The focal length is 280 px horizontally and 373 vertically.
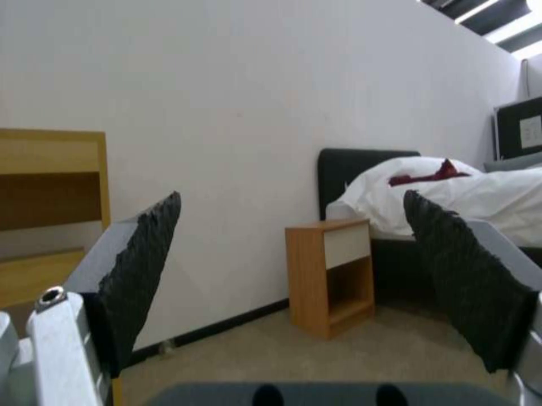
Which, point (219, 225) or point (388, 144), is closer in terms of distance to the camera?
point (219, 225)

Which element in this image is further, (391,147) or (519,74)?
(519,74)

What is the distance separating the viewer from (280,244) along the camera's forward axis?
6.176 ft

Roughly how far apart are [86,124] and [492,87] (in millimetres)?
4737

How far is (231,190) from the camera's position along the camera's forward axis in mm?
1696

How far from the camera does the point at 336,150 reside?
211.6 cm

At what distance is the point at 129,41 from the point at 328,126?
55.01 inches

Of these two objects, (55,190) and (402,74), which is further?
(402,74)

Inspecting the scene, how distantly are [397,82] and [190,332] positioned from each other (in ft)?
7.99

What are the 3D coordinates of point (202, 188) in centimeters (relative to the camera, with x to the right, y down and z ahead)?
(-39.9, -6.7, 160.0)

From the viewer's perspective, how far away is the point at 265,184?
6.005 feet

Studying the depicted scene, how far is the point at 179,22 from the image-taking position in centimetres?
156.9

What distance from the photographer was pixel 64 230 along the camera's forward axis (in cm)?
123.0

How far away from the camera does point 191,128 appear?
1.58 m

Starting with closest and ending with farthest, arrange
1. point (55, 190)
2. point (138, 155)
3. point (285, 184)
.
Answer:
point (55, 190) → point (138, 155) → point (285, 184)

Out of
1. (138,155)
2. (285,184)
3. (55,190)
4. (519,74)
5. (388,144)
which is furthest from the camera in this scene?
(519,74)

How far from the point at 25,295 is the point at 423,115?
10.461 ft

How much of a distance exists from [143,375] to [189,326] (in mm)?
305

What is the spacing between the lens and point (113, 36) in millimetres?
1389

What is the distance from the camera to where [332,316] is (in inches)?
57.61

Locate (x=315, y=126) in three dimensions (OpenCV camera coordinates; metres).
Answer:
(0.327, -0.434, 2.073)

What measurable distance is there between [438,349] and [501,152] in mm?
3430

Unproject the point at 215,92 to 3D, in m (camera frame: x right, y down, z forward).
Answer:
(-0.338, -0.504, 1.667)
